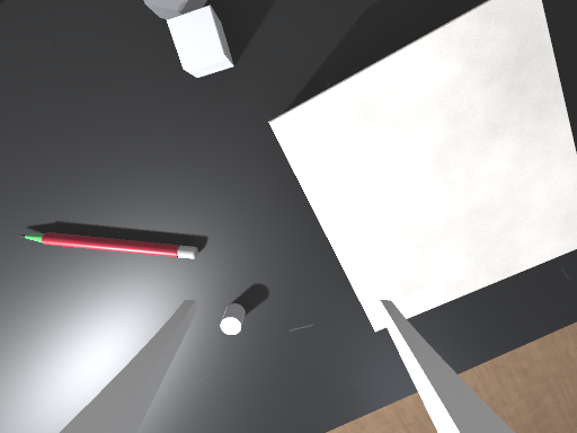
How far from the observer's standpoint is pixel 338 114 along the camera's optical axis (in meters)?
0.157

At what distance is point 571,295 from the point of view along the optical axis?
246 mm

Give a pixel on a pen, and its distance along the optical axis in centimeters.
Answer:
(114, 245), 22.6 centimeters

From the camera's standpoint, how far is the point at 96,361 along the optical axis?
270 millimetres

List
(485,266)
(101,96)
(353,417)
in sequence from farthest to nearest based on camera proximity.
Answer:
1. (353,417)
2. (101,96)
3. (485,266)

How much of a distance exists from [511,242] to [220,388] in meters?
0.282

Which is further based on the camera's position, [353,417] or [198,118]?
[353,417]

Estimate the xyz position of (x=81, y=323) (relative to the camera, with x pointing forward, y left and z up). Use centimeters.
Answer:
(25.8, 19.3, -10.0)

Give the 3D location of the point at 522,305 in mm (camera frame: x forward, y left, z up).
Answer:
(249, -211, -80)

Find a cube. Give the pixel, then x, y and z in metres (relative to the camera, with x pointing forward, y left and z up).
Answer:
[201, 42], at (0.169, 0.053, 0.106)

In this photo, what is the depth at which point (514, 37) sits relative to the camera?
0.146 meters

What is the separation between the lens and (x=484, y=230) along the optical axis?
0.176 m

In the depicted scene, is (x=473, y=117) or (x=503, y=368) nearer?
(x=473, y=117)

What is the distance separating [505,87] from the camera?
0.501 ft

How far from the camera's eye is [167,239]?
0.234m

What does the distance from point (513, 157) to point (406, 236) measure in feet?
0.248

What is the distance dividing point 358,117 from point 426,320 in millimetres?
200

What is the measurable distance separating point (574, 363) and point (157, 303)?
1824 millimetres

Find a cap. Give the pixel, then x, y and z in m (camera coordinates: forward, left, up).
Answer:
[232, 319], at (0.232, 0.047, -0.087)

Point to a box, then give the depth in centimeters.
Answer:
(442, 161), 16.4 centimeters

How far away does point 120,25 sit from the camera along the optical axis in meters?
0.191
